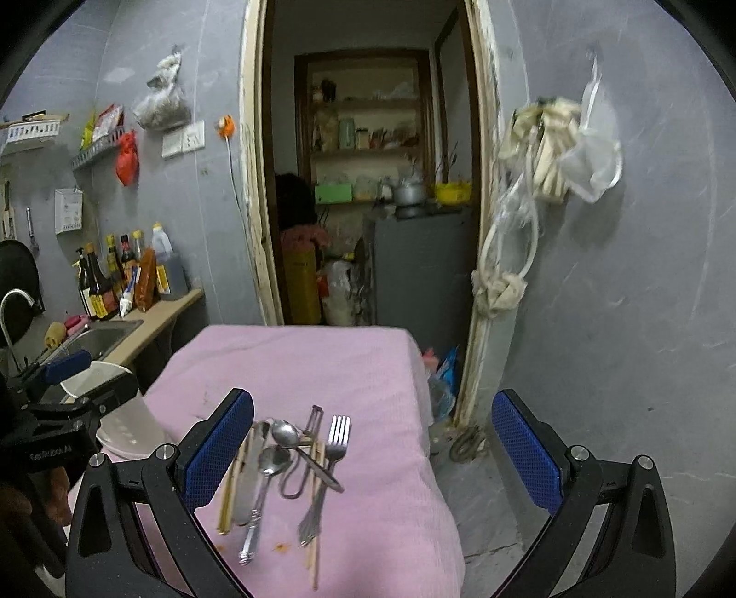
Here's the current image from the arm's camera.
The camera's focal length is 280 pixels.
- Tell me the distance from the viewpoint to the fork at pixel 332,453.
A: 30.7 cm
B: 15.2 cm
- A: 30.7 cm
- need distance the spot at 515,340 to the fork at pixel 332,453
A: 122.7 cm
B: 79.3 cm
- B: 79.3 cm
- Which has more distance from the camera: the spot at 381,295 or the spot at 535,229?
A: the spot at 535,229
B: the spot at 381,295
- B: the spot at 381,295
